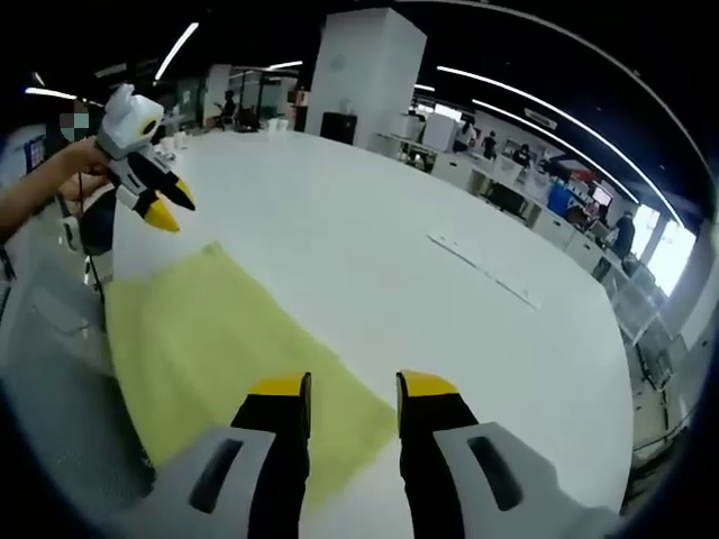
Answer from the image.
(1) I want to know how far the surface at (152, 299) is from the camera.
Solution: Approx. 0.225 m.
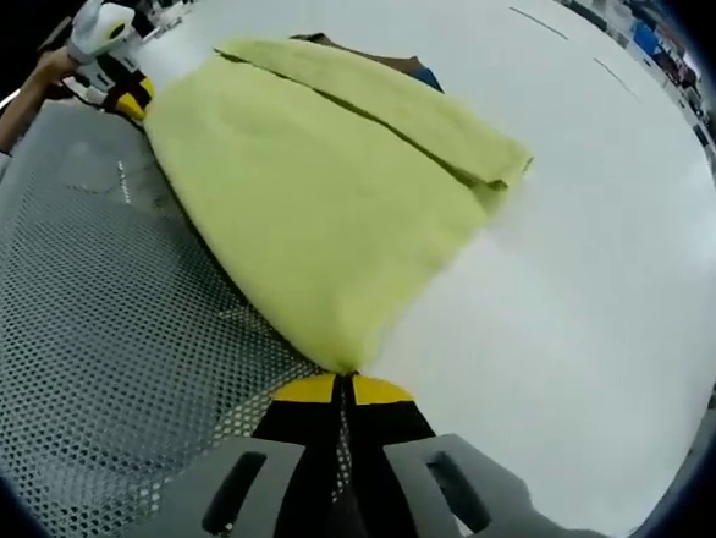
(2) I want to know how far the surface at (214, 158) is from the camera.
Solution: Approx. 0.145 m.
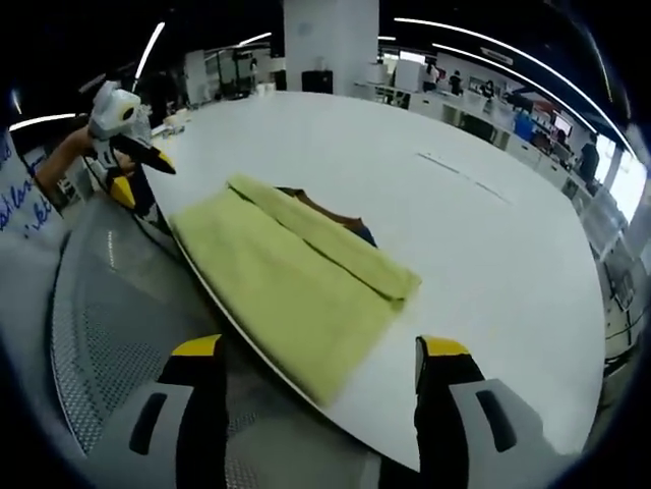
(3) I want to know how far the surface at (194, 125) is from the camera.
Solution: Approx. 0.823 m.
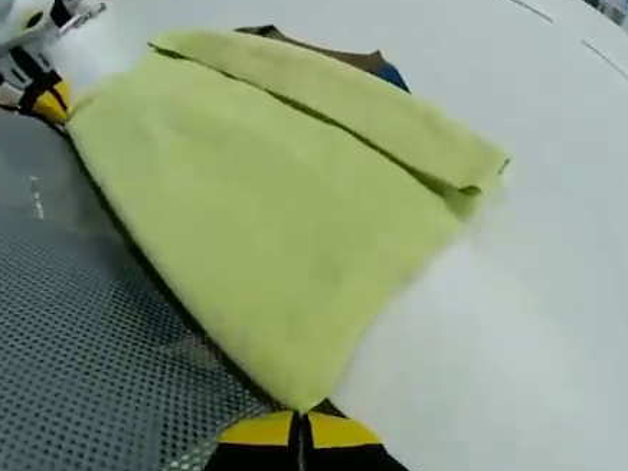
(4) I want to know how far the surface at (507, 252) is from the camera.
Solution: Approx. 0.130 m.
